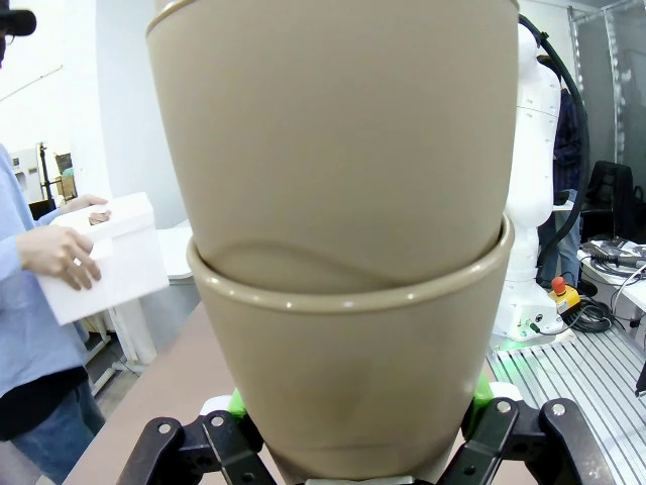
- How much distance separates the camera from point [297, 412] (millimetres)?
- About 82 millimetres
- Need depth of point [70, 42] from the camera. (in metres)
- About 1.429 metres
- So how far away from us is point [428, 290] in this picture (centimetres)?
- About 6.5 centimetres
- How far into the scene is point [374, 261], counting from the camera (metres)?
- About 0.064 metres
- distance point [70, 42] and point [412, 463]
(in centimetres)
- About 229.1 centimetres
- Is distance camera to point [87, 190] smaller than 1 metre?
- No
